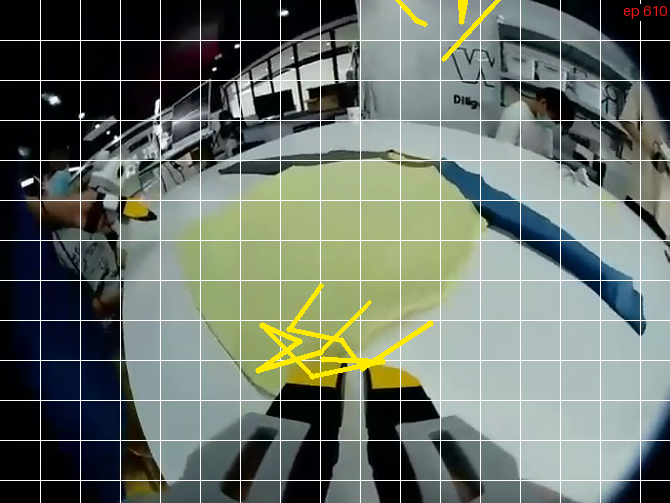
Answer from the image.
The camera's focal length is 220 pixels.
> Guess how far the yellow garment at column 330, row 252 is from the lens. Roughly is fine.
21 centimetres.
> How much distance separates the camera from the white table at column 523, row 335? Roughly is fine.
12 centimetres.
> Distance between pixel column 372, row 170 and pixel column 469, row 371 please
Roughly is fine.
34 centimetres.
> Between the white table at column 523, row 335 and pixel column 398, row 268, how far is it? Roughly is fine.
12 centimetres.
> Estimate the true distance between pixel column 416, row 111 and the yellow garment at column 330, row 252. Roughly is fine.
277 centimetres.
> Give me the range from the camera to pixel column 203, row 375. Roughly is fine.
12 centimetres.
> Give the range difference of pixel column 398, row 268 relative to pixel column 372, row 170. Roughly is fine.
-18 centimetres.
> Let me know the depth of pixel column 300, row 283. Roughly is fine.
18 centimetres.
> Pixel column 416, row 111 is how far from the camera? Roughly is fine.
213 centimetres.
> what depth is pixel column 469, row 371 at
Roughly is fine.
11 centimetres.
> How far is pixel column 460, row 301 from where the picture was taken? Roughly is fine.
16 centimetres.
